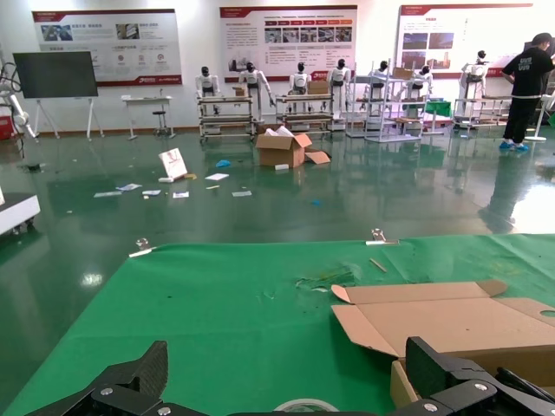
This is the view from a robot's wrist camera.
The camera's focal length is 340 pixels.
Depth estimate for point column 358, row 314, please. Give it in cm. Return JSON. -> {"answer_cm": 51.6}
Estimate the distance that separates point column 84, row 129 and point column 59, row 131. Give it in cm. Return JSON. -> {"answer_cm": 40.4}
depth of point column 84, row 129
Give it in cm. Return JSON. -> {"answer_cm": 603.5}
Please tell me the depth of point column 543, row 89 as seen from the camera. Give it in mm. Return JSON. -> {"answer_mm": 4587}
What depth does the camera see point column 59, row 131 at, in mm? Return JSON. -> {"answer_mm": 5922}
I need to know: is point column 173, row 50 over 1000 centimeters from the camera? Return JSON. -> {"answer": false}
